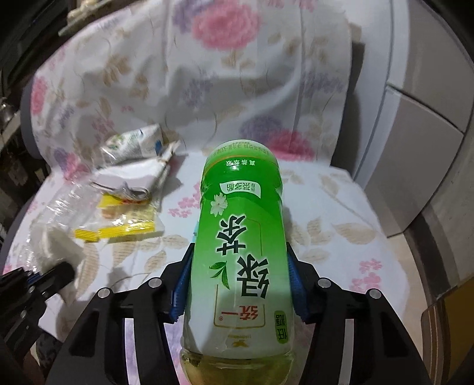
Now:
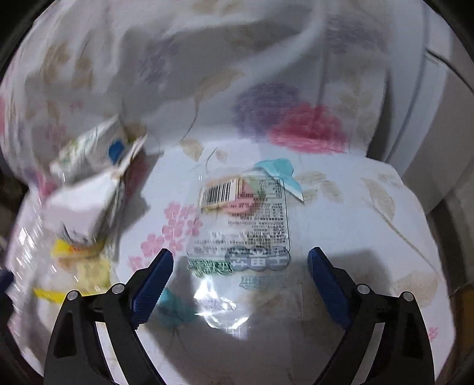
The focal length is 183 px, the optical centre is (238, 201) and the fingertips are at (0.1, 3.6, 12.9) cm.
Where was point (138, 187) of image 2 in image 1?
[173, 172]
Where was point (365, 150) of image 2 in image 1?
[329, 161]
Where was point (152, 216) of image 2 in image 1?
[185, 188]
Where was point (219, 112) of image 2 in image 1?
[230, 131]
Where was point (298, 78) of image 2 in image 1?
[281, 114]
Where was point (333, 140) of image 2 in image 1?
[305, 155]
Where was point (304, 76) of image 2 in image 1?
[285, 113]
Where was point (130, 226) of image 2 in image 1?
[169, 193]
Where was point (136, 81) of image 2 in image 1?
[179, 103]
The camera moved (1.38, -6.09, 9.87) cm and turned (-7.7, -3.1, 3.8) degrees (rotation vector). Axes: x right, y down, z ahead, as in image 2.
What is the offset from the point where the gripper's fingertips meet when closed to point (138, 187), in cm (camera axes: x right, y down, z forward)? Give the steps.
Same point in image 1: (173, 172)
Lens distortion: too large to triangulate
Depth by eye ~ 17.6 cm
Right of the camera ~ -10.8 cm
Down from the camera ~ -1.6 cm
Offset = (right, down, depth) - fingertips = (-10.8, -1.6, 17.6) - (0.1, 3.6, 12.9) = (-10.9, -5.2, 4.7) cm
Between the fingers? no
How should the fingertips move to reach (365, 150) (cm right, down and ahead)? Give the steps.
Same point in image 1: (329, 161)
Lens distortion: too large to triangulate
Depth by eye ~ 19.6 cm
Right of the camera ~ 17.0 cm
Down from the camera ~ -7.0 cm
Offset = (right, down, depth) - fingertips = (17.0, -7.0, 19.6) - (0.1, 3.6, 12.9) = (16.9, -10.6, 6.7) cm
Between the fingers? no
